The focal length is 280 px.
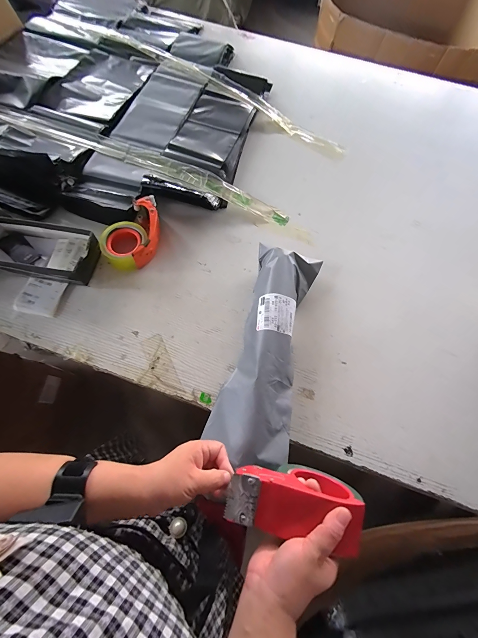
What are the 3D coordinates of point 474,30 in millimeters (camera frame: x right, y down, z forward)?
(1132, -1385, 1326)

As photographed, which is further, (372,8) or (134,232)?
(372,8)

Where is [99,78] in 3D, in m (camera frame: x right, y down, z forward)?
(-0.409, -0.706, 0.811)

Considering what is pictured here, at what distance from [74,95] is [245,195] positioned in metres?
0.601

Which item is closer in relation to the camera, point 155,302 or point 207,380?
point 207,380

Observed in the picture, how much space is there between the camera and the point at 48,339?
0.545 metres

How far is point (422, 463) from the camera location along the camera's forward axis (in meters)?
0.490

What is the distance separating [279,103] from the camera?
90.3cm

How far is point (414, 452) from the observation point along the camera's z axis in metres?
0.499

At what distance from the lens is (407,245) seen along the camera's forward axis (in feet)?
2.114

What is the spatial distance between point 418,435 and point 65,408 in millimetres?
1387

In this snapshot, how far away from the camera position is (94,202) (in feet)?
2.078

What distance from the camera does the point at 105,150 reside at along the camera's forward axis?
69.3 cm

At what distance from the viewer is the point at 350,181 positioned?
2.364 ft

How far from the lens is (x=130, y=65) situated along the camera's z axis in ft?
2.735

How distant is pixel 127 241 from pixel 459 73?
1303 millimetres

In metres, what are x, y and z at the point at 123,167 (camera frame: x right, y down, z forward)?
(-0.281, -0.368, 0.670)

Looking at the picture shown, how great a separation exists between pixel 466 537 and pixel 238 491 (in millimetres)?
772

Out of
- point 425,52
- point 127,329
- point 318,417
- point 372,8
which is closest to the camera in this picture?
point 318,417

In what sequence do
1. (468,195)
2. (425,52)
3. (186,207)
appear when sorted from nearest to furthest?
(186,207), (468,195), (425,52)

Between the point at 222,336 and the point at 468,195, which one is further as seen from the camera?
the point at 468,195

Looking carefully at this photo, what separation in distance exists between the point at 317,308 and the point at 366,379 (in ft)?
0.554

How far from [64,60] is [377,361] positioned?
4.065 feet
